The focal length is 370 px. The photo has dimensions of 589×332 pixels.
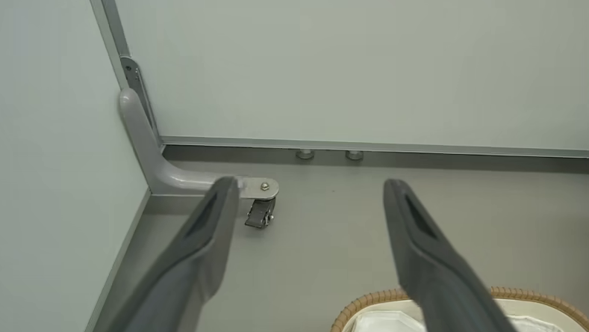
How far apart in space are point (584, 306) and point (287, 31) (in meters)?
0.621

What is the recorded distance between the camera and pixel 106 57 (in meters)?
0.446

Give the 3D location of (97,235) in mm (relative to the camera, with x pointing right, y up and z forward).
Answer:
(-238, -85, 441)

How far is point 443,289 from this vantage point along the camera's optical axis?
0.238ft

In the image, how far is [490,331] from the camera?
0.204 feet

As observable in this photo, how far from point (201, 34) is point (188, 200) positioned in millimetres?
295

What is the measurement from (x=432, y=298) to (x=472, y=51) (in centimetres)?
58.9

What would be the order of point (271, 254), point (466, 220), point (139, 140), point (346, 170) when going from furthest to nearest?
point (346, 170), point (466, 220), point (271, 254), point (139, 140)

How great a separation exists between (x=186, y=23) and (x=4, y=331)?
437mm

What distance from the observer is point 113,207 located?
48.2cm

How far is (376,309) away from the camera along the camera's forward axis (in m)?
0.393

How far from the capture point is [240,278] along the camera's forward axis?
0.568 meters

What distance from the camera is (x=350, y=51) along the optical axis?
570mm

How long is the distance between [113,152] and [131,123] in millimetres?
49

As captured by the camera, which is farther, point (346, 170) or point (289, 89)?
point (346, 170)

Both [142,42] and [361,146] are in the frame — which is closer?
[142,42]

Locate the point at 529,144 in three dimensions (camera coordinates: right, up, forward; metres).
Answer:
(0.454, 0.042, 0.687)

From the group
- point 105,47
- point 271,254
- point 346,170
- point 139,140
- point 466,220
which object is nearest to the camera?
point 105,47

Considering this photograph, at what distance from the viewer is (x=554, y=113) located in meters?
0.639

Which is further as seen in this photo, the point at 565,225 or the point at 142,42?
the point at 565,225

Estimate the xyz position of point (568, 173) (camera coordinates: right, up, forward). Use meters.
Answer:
(0.589, -0.016, 0.758)

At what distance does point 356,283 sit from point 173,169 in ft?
1.118

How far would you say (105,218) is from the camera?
0.460 meters
